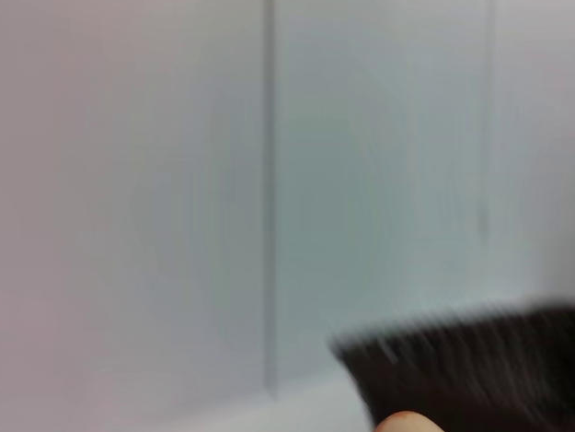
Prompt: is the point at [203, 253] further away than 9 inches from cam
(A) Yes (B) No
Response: A

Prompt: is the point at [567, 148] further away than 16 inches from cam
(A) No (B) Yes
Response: B

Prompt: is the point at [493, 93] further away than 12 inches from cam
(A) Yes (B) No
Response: A

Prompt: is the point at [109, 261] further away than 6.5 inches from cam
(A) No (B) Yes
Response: B

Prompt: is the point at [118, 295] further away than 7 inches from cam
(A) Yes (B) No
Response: A

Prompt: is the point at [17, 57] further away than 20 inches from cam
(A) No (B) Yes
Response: A

